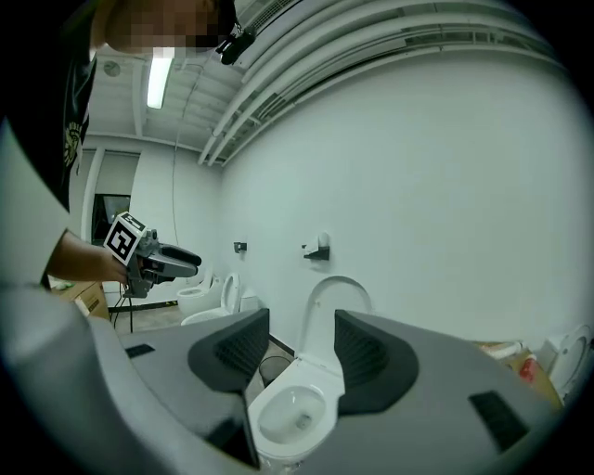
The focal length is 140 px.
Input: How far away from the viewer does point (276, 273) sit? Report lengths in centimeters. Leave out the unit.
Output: 132.6
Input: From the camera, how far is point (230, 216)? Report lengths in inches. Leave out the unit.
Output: 81.7
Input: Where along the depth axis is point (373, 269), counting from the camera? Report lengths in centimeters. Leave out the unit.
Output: 75.0
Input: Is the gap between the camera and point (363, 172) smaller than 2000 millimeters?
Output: Yes.
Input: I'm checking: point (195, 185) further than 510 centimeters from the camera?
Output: No.
